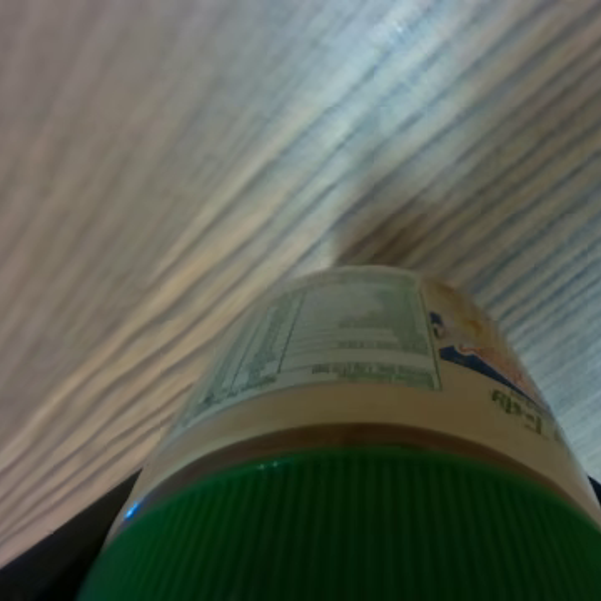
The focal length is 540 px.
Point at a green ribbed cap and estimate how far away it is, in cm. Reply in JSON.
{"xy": [368, 523], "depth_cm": 5.5}
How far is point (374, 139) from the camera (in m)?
0.153
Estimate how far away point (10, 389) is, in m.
0.216
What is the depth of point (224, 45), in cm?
15.0
